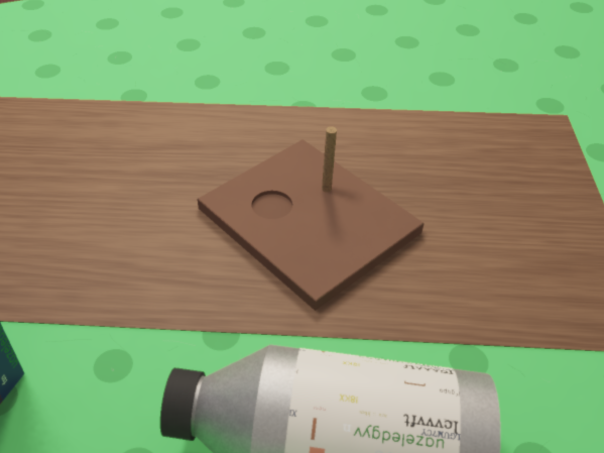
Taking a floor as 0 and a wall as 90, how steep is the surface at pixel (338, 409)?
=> ~17°
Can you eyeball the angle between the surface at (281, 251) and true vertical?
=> ~90°
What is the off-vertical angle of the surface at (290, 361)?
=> ~69°
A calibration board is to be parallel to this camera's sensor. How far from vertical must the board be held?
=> ~46°
